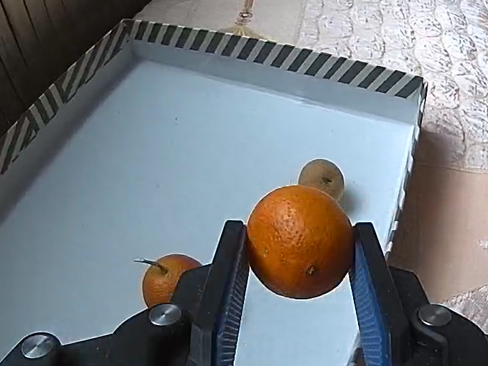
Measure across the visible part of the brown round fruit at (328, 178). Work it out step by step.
Real span: about 2.3 cm
Edge pixels: (303, 168), (344, 185)
Span in pixels = sqrt((344 - 303)^2 + (185 - 168)^2) = 44 px
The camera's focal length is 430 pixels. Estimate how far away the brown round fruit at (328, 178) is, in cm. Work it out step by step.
Depth = focal length * real span / span in pixels = 430 * 2.3 / 44 = 22.5 cm
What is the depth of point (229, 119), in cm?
27.5
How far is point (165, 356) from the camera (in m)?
0.072
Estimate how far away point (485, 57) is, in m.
0.329
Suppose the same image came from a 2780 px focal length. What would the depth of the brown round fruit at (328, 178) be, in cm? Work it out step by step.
Depth = focal length * real span / span in pixels = 2780 * 2.3 / 44 = 145.3 cm
